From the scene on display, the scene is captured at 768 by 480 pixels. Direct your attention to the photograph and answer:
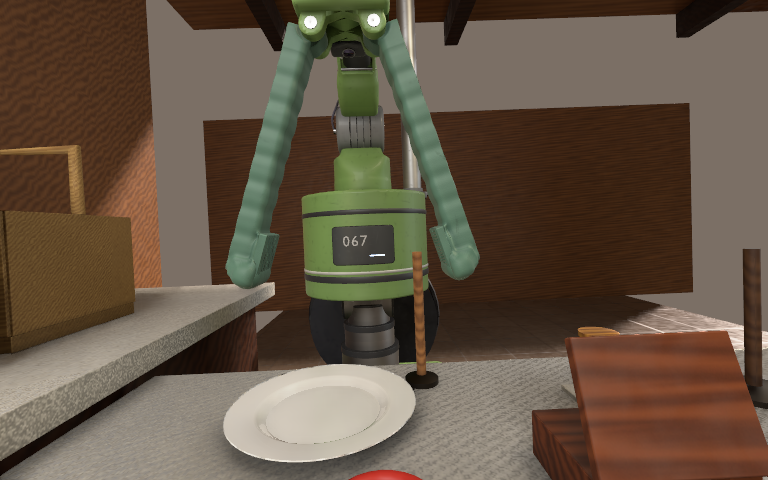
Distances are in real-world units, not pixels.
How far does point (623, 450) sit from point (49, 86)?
6.411 ft

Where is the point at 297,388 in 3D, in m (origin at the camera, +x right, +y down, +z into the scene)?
(-0.139, 0.239, 0.550)

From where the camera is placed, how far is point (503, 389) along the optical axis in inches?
21.22

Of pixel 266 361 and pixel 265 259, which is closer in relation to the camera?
pixel 265 259

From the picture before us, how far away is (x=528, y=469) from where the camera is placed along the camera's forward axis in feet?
1.181

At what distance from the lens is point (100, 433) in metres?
0.461

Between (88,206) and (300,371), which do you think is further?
(88,206)

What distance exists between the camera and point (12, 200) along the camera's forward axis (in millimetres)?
1162

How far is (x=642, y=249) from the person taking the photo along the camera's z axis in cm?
471.1

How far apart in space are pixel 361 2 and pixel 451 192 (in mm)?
147

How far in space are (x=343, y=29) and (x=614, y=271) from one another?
5511 mm

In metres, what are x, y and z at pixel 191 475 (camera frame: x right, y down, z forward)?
(-0.209, 0.256, 0.372)

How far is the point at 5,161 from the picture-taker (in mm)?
1145

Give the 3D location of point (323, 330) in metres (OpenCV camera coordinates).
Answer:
(-0.266, 0.399, 1.508)

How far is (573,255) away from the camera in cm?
469.9

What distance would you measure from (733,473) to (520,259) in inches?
185.20

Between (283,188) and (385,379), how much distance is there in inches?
172.56

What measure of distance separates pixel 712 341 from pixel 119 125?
2.180 metres

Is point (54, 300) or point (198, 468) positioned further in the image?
point (54, 300)

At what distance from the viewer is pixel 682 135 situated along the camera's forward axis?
4.682 metres

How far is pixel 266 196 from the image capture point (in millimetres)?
254

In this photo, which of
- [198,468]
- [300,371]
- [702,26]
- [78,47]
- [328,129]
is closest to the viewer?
[198,468]

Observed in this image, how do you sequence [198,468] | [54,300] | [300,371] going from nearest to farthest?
[198,468], [300,371], [54,300]
